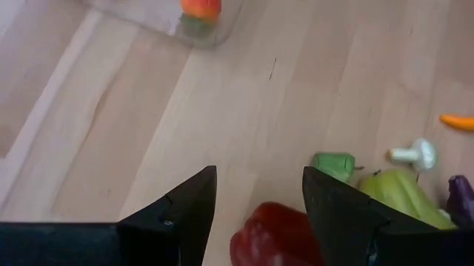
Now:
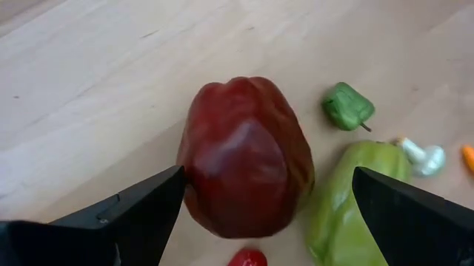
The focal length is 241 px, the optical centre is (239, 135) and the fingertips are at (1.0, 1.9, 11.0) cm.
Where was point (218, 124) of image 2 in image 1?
out of view
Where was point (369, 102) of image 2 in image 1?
[345, 154]
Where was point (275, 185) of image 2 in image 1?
out of view
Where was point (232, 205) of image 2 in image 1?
out of view
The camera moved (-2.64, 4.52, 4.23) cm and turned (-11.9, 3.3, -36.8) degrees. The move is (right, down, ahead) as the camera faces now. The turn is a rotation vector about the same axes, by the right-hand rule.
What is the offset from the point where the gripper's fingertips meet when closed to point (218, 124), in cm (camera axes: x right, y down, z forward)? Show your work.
Match in image 1: out of view, so can't triangulate
Depth ≈ 10.5 cm
Right of the camera = (x − centre x) × depth / focal length = (218 − 239) × 10.5 / 241 = -0.9 cm
Down from the camera = (y − centre y) × depth / focal length = (124 − 135) × 10.5 / 241 = -0.5 cm
Offset = (right, down, depth) − fingertips = (-0.9, -0.5, 10.5) − (1.0, 1.9, 11.0) = (-1.9, -2.4, -0.5) cm
Between the fingers? no
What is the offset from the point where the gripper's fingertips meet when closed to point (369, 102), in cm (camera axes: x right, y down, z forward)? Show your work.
Match in image 1: (345, 154)
Lens distortion: small
With the camera's turn undone = (345, 154) rotated by (11.9, -3.3, 36.8) degrees = (312, 161)
Parallax in y = 161 − 102 = 59 px
Pixels from centre = 161 − 135 = 26 px
Depth = (focal length × move down − pixels from centre × move ahead) / parallax = (241 × 4.52 − 26 × 4.23) / 59 = (1089.32 − 109.98) / 59 = 979.34 / 59 = 16.6 cm
Right of the camera = (x − centre x) × depth / focal length = (369 − 239) × 16.6 / 241 = 9.0 cm
Down from the camera = (y − centre y) × depth / focal length = (102 − 135) × 16.6 / 241 = -2.3 cm
Offset = (right, down, depth) − fingertips = (9.0, -2.3, 16.6) − (1.0, 1.9, 11.0) = (8.0, -4.2, 5.6) cm
Between the fingers? no
